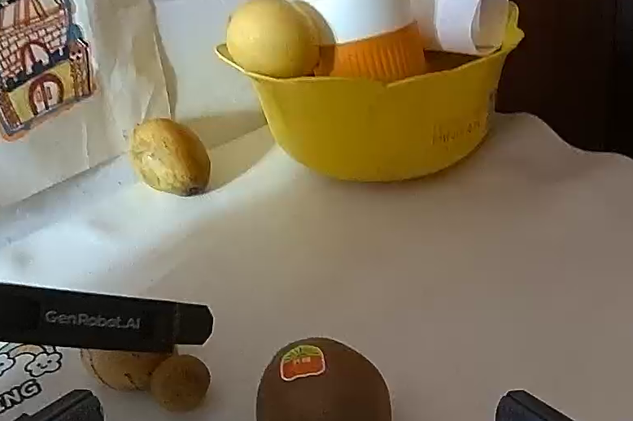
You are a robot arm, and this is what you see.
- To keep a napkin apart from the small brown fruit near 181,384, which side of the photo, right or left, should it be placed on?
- Right
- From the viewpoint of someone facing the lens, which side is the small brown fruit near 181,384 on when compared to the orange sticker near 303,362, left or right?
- Right
